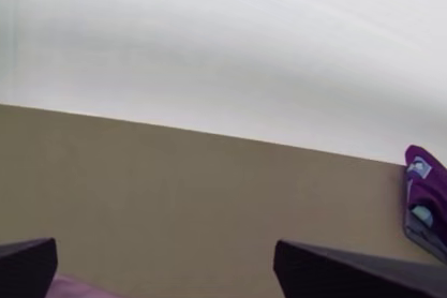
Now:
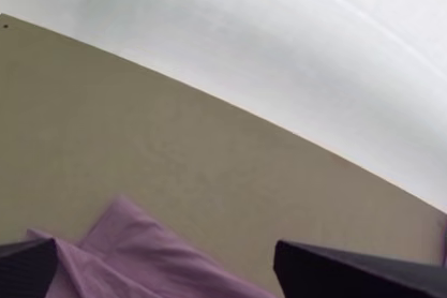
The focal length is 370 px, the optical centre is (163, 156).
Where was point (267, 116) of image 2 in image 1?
[174, 120]
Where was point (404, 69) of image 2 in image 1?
[311, 36]
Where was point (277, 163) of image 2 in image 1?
[189, 173]
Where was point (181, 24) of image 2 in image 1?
[53, 54]
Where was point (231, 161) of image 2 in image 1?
[135, 186]
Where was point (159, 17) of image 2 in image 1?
[29, 54]
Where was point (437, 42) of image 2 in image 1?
out of view
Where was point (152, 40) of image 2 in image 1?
[31, 77]
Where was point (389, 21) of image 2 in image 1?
out of view
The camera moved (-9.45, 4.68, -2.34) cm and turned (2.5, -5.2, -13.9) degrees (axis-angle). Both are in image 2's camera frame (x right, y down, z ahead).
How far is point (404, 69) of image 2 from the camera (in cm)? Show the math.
Match in image 1: (311, 36)
Lens distortion: too large to triangulate
Depth by eye ≈ 47.2 cm
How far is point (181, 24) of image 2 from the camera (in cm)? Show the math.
Match in image 1: (53, 54)
Lens distortion: too large to triangulate
Depth by eye ≈ 50.1 cm
